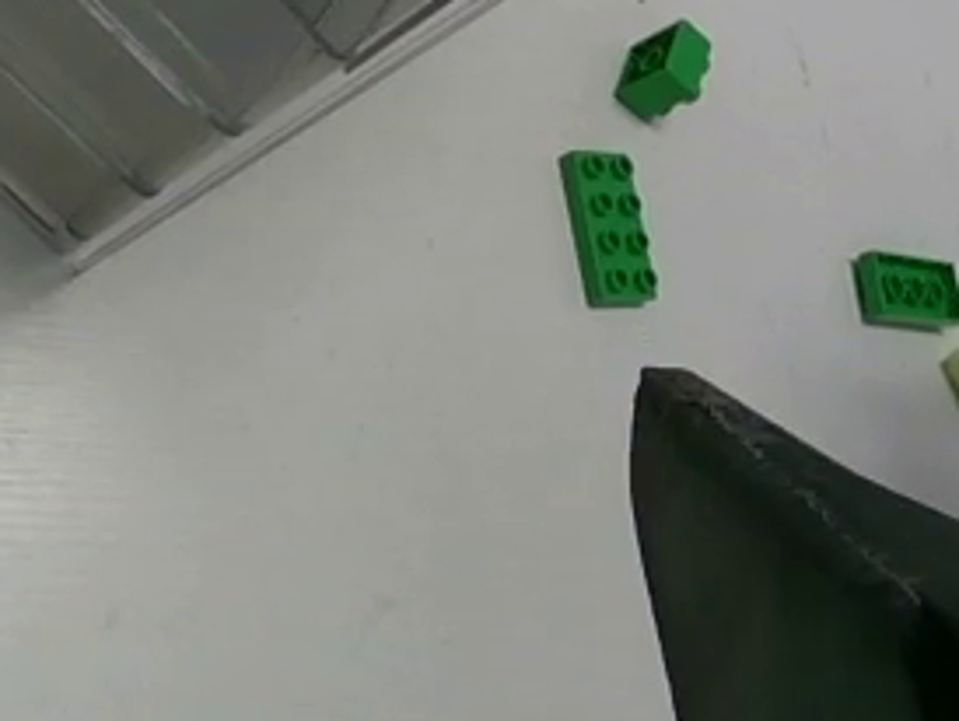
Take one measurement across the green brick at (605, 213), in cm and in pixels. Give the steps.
True size ≈ 6.5 cm
Endpoints: (592, 150), (624, 305)
Apparent size = √((624 − 592)² + (305 − 150)²) = 158 px
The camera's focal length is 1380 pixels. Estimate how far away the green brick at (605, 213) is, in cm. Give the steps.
Depth = focal length × true size ÷ apparent size = 1380 × 6.5 ÷ 158 = 56.8 cm
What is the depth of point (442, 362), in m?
0.506
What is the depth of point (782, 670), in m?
0.101
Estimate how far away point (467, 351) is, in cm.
51.4
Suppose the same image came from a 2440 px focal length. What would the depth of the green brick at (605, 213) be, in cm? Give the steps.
Depth = focal length × true size ÷ apparent size = 2440 × 6.5 ÷ 158 = 100.4 cm
